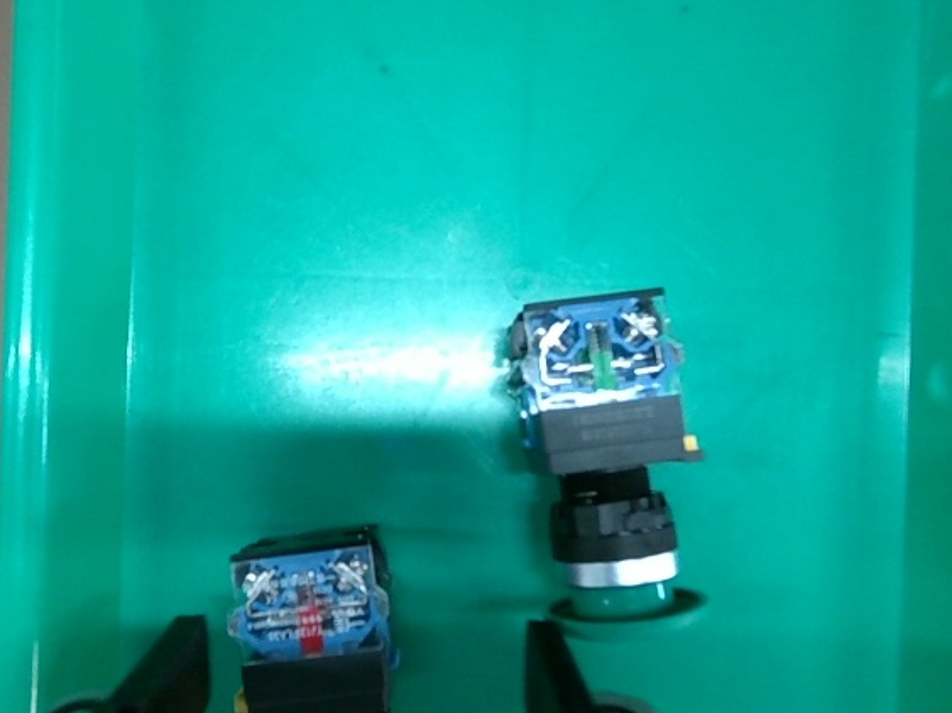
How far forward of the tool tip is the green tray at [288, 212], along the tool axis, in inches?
about 1.1 in
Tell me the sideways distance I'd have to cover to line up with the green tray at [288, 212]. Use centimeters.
left by 2.4 cm
